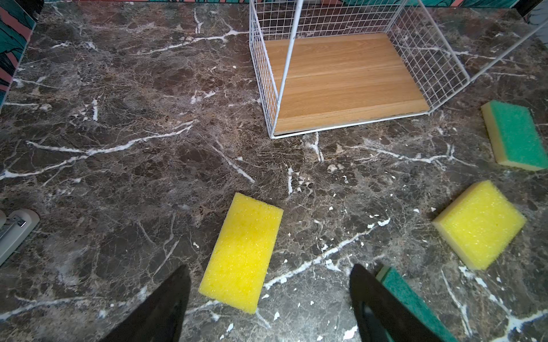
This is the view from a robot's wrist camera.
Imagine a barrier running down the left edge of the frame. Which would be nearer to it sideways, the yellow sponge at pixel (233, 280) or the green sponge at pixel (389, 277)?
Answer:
the yellow sponge
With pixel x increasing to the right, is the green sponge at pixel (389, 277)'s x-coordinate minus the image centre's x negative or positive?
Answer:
positive
